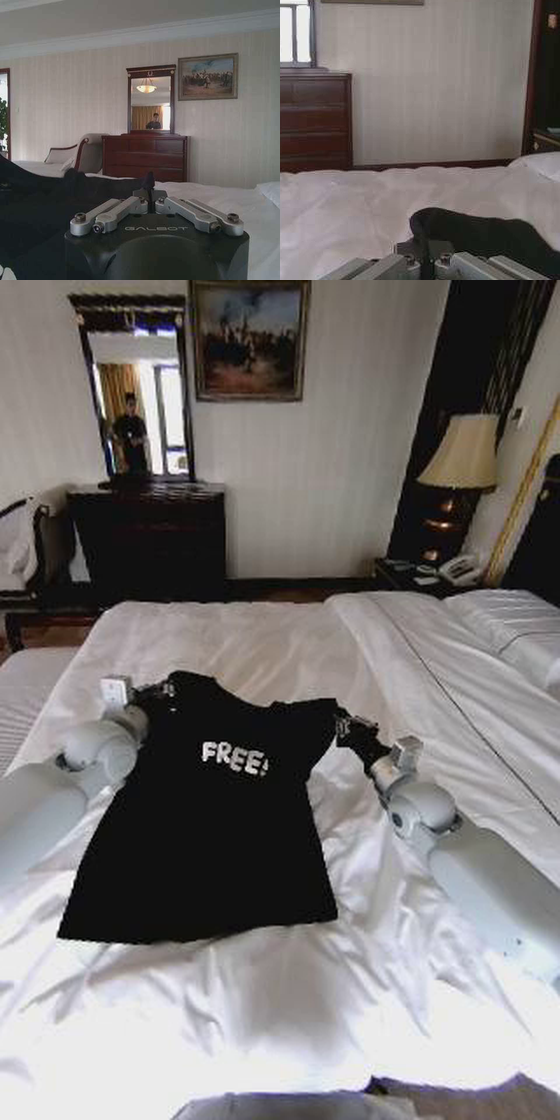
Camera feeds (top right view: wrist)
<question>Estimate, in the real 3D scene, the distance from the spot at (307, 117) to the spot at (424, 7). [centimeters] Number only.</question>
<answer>132.5</answer>
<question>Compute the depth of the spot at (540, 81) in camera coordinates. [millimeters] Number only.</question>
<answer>3517</answer>
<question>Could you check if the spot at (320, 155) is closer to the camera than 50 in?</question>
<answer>No.</answer>
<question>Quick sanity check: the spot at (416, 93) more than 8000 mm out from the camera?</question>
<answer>No.</answer>
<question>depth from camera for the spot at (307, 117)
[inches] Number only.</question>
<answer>108.6</answer>
